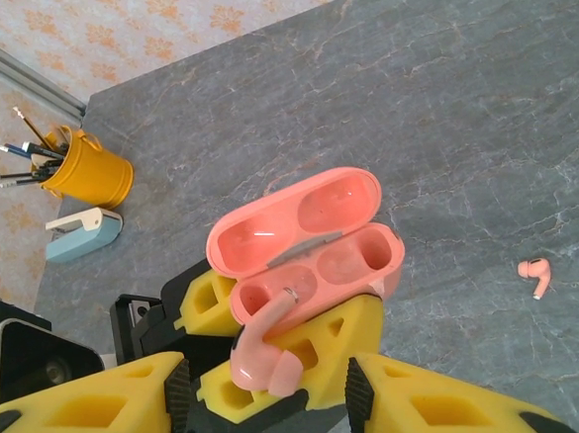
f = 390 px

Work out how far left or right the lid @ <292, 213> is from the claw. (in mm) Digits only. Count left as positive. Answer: -8
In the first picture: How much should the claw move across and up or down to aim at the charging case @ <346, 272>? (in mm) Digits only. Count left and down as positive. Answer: -26, -2
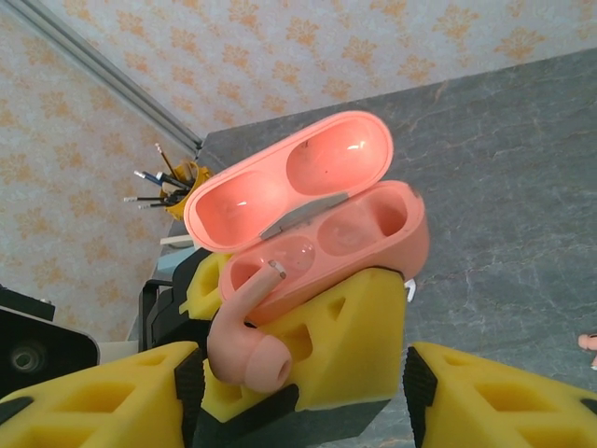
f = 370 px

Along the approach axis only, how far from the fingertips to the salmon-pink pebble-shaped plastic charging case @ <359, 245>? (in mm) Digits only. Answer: 16
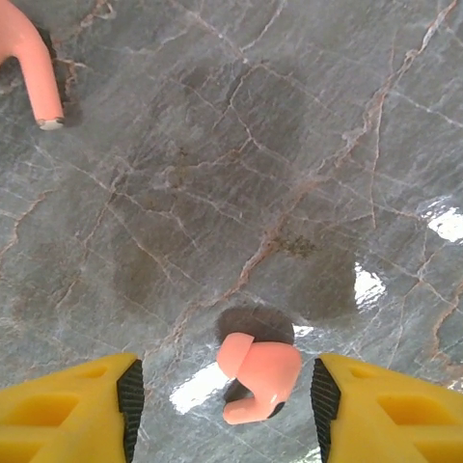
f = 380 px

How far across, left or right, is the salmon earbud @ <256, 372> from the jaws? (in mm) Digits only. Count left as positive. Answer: -8
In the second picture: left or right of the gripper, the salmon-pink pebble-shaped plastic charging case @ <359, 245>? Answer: right
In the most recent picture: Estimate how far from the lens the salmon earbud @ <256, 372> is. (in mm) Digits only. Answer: 102
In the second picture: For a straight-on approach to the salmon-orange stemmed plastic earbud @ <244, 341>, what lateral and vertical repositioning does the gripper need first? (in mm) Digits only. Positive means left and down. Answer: +14, -8
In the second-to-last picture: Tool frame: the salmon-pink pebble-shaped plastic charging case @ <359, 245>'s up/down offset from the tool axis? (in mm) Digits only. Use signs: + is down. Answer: -24
